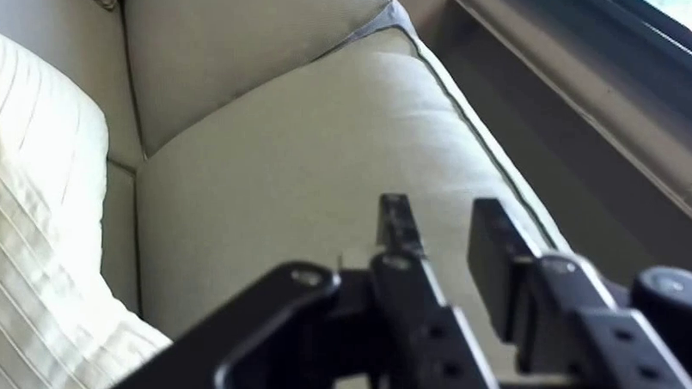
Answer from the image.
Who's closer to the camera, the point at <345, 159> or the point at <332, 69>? The point at <345, 159>.
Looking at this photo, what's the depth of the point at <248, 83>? About 39.1 inches.
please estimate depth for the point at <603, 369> About 3.6 inches.
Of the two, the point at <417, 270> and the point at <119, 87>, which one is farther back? The point at <119, 87>.
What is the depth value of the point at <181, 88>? About 41.9 inches.
